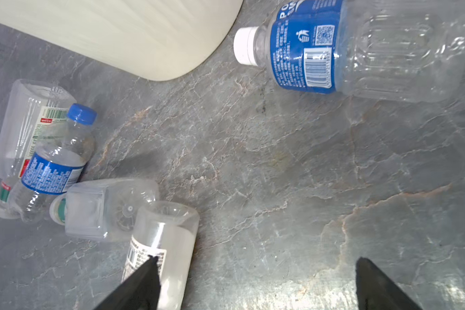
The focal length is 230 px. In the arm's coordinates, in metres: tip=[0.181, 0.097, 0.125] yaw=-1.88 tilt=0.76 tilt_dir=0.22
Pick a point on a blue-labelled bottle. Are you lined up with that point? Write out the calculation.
Blue-labelled bottle: at (65, 145)
Spot straight below the gripper: (312, 226)
Offset right in the picture ≈ -0.326 m
Offset up in the picture ≈ 0.083 m
Picture right, in the arm's axes = (cos(yaw), sin(yaw)) = (cos(-1.88), sin(-1.88)) = (-0.304, -0.953)
Picture up, in the arm's axes = (-sin(yaw), cos(yaw)) = (0.953, -0.304)
Move = offset right × picture right + offset up × picture up = -0.326 × (-0.304, -0.953) + 0.083 × (0.953, -0.304) = (0.178, 0.285) m
Target = tip + move = (0.181, 0.097) + (0.178, 0.285) = (0.359, 0.382) m
Distance to move = √(0.178² + 0.285²) = 0.336 m
Lined up (within 0.02 m)? 0.336 ≥ 0.02, so no
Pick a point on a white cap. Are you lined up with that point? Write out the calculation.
White cap: at (243, 41)
Spot straight below the gripper: (312, 226)
Offset right in the picture ≈ -0.042 m
Offset up in the picture ≈ 0.147 m
Picture right, in the arm's axes = (cos(yaw), sin(yaw)) = (cos(-1.88), sin(-1.88)) = (-0.304, -0.953)
Picture up, in the arm's axes = (-sin(yaw), cos(yaw)) = (0.953, -0.304)
Move = offset right × picture right + offset up × picture up = -0.042 × (-0.304, -0.953) + 0.147 × (0.953, -0.304) = (0.153, -0.005) m
Target = tip + move = (0.181, 0.097) + (0.153, -0.005) = (0.334, 0.092) m
Distance to move = √(0.153² + (-0.005)²) = 0.153 m
Lined up (within 0.02 m)? 0.153 ≥ 0.02, so no
